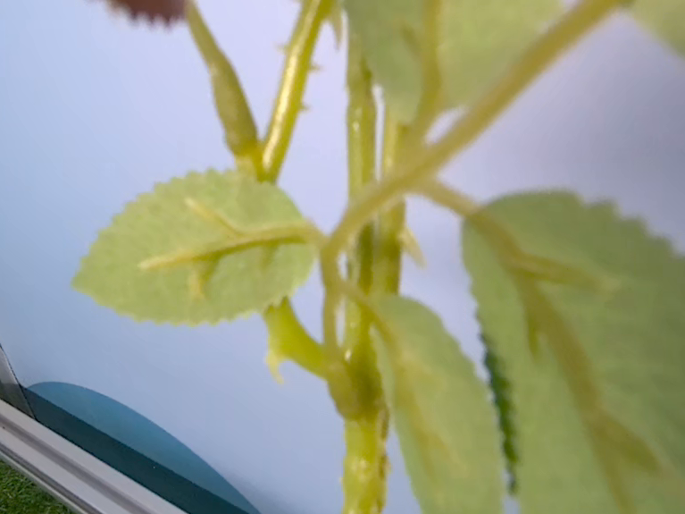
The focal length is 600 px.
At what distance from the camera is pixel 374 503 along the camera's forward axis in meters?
0.100

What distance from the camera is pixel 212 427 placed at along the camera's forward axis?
1.395ft

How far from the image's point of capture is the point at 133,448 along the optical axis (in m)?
0.523

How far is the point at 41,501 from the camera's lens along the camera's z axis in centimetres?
56.3

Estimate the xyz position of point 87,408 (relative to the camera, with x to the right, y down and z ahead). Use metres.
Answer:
(-0.231, 0.127, 0.543)

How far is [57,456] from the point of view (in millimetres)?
521

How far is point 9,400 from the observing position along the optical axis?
0.616 metres

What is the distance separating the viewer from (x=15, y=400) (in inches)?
24.29

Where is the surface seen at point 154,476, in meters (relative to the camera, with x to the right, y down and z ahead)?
(-0.155, 0.169, 0.496)

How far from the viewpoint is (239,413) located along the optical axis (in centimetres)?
39.5

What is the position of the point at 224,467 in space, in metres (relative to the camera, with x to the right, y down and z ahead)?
(-0.086, 0.142, 0.437)

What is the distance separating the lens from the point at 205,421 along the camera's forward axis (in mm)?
427
